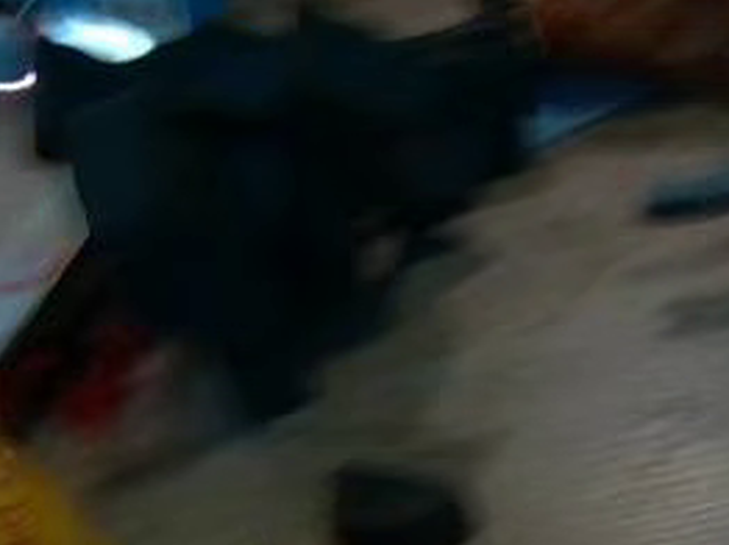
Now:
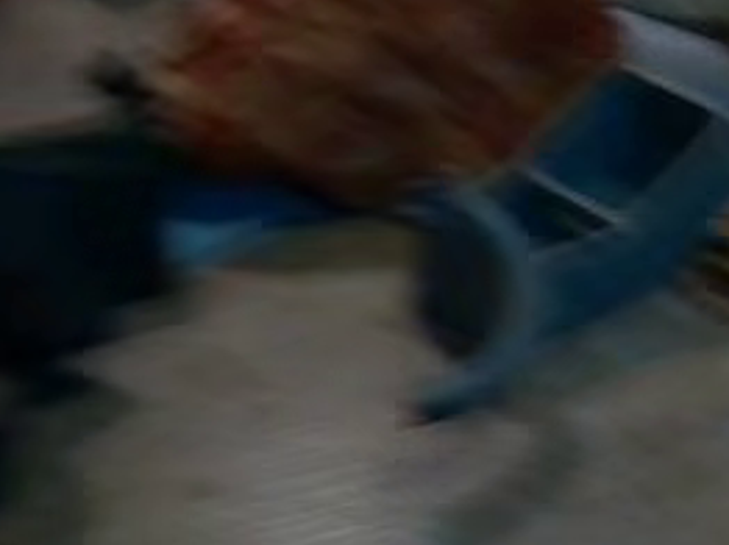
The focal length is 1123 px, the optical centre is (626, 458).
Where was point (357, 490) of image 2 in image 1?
[676, 324]
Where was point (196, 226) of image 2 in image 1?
[551, 117]
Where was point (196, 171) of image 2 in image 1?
[556, 64]
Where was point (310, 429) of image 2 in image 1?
[639, 275]
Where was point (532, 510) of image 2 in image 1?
out of view
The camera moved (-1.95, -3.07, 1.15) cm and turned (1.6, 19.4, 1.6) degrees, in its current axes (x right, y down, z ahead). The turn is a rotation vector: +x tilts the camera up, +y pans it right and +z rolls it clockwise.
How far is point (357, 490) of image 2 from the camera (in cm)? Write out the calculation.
Same point in image 1: (676, 324)
Lens distortion: small
Without the rotation = (676, 324) rotated by (-1.6, -19.4, -1.6) degrees = (283, 355)
Parallax in y = 355 - 490 = -135 px
Pixels from centre = 355 - 458 = -103 px
Depth = (focal length × move down - pixels from centre × move ahead) / parallax = (1123 × (-3.07) - (-103) × 1.15) / (-135) = (-3447.61 - (-118.45)) / (-135) = -3329.16 / (-135) = 24.7 cm
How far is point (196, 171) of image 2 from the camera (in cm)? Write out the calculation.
Same point in image 1: (556, 64)
Lens distortion: small
Without the rotation = (556, 64) rotated by (-1.6, -19.4, -1.6) degrees = (141, 75)
Parallax in y = 75 - 171 = -96 px
Pixels from centre = 75 - 458 = -383 px
Depth = (focal length × move down - pixels from centre × move ahead) / parallax = (1123 × (-3.07) - (-383) × 1.15) / (-96) = (-3447.61 - (-440.45)) / (-96) = -3007.16 / (-96) = 31.3 cm
